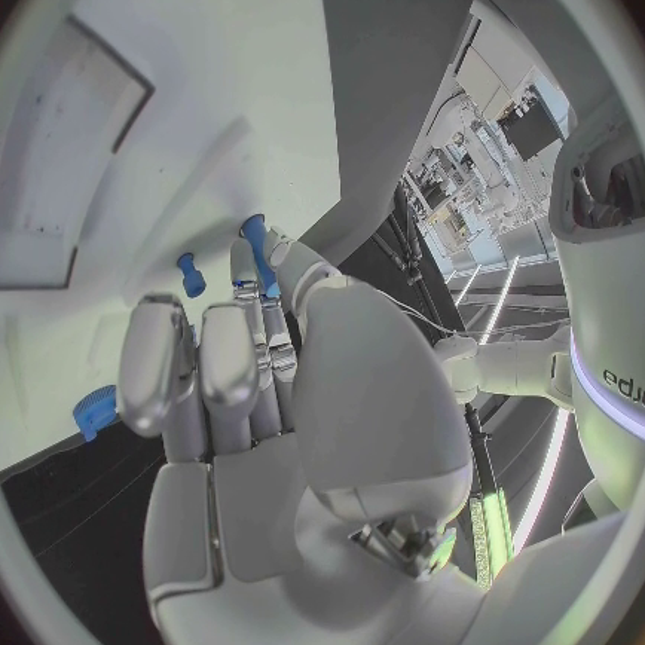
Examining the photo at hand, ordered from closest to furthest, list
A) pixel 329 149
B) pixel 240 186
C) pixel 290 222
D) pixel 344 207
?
pixel 240 186, pixel 329 149, pixel 290 222, pixel 344 207

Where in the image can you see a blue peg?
(259, 242)

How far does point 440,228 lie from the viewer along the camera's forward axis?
304.0cm

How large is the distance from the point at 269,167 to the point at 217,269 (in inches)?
3.15

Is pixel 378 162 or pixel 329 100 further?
pixel 378 162

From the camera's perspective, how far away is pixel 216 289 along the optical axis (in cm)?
17.0

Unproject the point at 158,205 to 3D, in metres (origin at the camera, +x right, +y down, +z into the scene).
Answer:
(-0.073, -0.041, 0.065)

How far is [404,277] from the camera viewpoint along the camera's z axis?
2.137ft

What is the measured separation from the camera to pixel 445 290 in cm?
128.4

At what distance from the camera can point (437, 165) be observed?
8.934ft

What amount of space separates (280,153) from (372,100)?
0.264 feet

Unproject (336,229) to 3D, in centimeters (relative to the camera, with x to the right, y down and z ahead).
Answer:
(2.4, -12.1, 31.3)

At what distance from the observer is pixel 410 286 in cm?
64.9

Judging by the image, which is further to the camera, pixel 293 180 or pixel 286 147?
pixel 293 180

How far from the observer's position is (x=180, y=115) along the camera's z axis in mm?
45

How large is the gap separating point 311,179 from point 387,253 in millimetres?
558

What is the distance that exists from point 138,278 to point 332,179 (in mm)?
169

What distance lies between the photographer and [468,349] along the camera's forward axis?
359mm
